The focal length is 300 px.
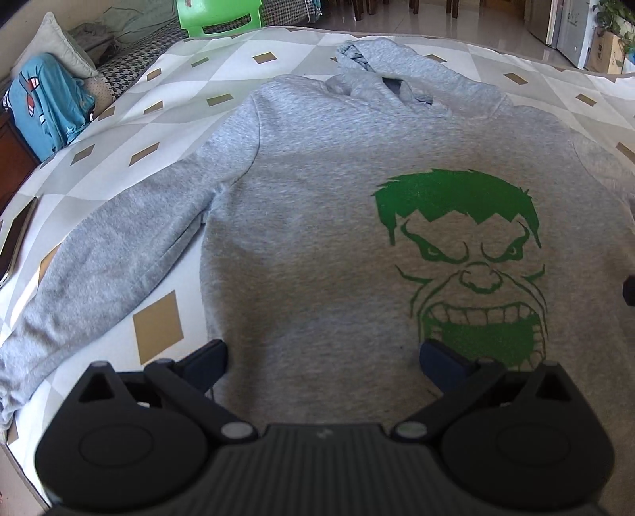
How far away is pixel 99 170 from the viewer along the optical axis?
0.302m

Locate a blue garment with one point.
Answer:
(47, 106)

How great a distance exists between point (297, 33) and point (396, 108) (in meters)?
0.553

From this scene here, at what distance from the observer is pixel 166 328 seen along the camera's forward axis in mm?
187

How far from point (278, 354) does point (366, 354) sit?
49 millimetres

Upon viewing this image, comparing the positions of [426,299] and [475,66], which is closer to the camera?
[426,299]

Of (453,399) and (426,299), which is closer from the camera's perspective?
(453,399)

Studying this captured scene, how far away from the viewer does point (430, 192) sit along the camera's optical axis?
0.210 metres

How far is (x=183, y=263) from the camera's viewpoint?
0.697 feet

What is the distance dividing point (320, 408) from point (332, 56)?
614 mm

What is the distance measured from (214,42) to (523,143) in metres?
0.816

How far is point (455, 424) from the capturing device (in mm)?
57

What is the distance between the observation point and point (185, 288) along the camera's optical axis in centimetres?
20.2

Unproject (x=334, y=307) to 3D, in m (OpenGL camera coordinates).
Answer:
(0.006, -0.020, -0.172)

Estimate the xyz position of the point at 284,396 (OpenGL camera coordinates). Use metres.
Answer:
(-0.021, -0.066, -0.148)

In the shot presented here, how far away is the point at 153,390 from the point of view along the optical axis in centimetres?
7.7

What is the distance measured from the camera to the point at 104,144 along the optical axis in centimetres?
35.0

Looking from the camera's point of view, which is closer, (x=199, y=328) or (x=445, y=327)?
(x=445, y=327)

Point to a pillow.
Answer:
[52, 47]

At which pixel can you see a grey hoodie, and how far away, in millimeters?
[317,222], 208 millimeters
